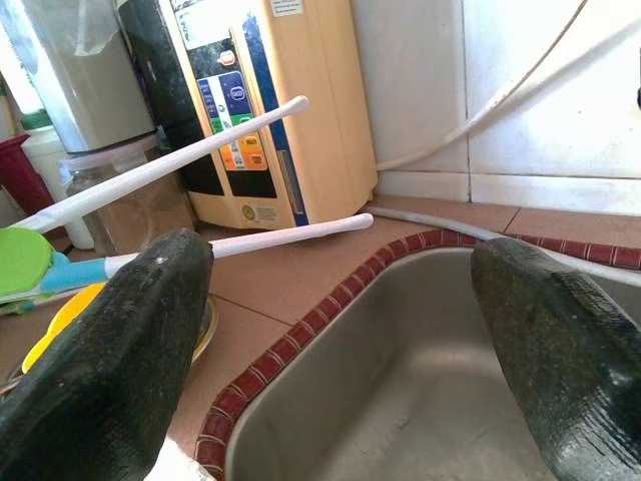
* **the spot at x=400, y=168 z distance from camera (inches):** 19.9
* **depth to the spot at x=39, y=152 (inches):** 20.9
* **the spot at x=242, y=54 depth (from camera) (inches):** 14.3
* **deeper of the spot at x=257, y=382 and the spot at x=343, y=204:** spot at x=343, y=204
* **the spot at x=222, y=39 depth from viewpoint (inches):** 14.5
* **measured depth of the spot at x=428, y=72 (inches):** 17.1
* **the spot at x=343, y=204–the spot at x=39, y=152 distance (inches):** 16.4
